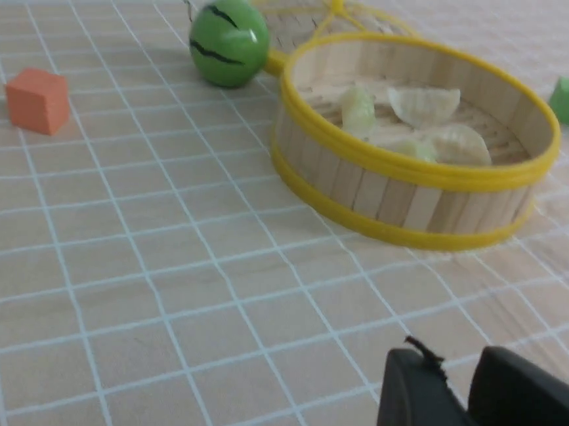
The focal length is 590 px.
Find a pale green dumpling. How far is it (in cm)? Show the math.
Location: (355, 100)
Opposite edges: (342, 114), (374, 111)
Size in the image = √((374 − 342)² + (114 − 111)²) = 32 px
Physical size ≈ 2.5 cm
Depth = focal length × physical size / size in the image = 590 × 2.5 / 32 = 46.1 cm
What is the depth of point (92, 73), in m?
0.57
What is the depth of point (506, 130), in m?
0.52
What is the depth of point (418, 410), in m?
0.09
